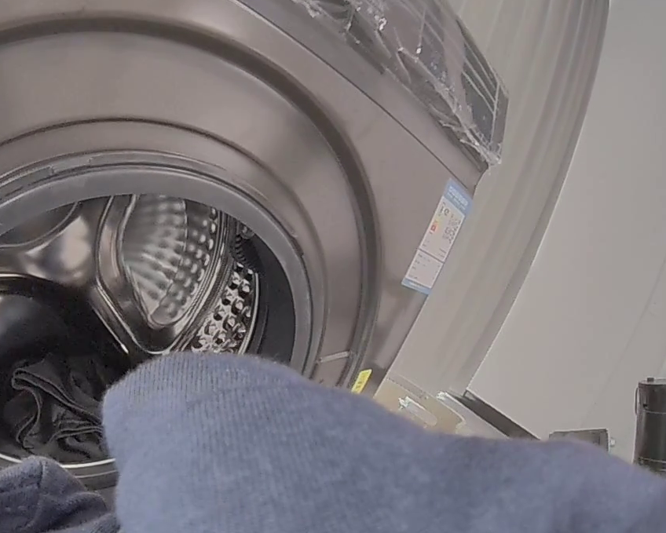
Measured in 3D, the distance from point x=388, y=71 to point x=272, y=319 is 21.0 cm.
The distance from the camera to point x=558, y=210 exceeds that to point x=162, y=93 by 225.7 cm.
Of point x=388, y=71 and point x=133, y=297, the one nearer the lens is point x=388, y=71.
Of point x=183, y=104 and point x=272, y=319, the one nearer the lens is point x=183, y=104.
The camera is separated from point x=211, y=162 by 22.1 cm.
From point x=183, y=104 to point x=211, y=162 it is 3.7 cm.
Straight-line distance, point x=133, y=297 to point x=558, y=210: 256.9 cm.
